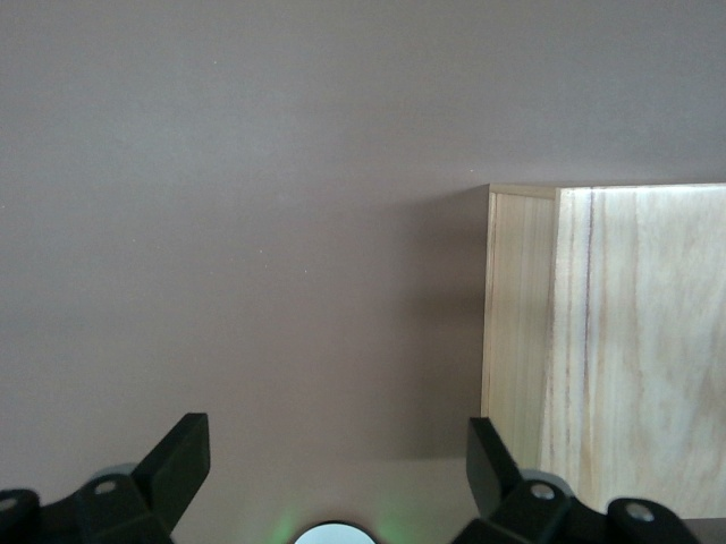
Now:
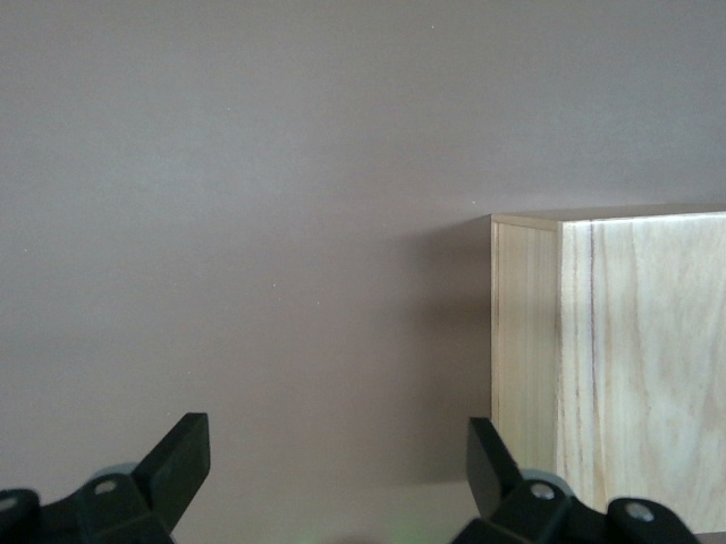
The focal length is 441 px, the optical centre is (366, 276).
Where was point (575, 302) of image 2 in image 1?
[570, 275]
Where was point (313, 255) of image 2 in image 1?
[302, 221]
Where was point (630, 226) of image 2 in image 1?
[633, 195]
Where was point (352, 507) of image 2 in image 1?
[336, 479]
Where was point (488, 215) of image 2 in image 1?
[486, 185]
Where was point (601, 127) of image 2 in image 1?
[612, 94]
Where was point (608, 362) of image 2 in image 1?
[602, 340]
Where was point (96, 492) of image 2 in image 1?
on the gripper
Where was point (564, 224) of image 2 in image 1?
[562, 191]
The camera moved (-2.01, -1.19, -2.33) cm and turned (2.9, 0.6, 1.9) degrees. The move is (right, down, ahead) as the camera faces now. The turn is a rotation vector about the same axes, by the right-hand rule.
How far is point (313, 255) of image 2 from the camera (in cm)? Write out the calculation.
In image 1: (302, 221)
Lens distortion: small
Corrected for the turn = (302, 221) rotated by (-2.9, -0.6, -1.9) degrees = (296, 246)
Disparity in x = 296 − 313 = -17 px
Pixels from centre = 296 − 366 = -70 px
Depth = (focal length × move right − pixels from centre × move ahead) / disparity = (441 × (-2.01) − (-70) × (-2.33)) / (-17) = (-886.41 − 163.1) / (-17) = -1049.51 / (-17) = 61.7 cm
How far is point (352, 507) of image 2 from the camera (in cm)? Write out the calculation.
In image 1: (336, 479)
Lens distortion: small
Corrected for the turn = (336, 479) rotated by (-2.9, -0.6, -1.9) degrees = (338, 508)
Disparity in x = 338 − 352 = -14 px
Pixels from centre = 338 − 366 = -28 px
Depth = (focal length × move right − pixels from centre × move ahead) / disparity = (441 × (-2.01) − (-28) × (-2.33)) / (-14) = (-886.41 − 65.24) / (-14) = -951.65 / (-14) = 68.0 cm
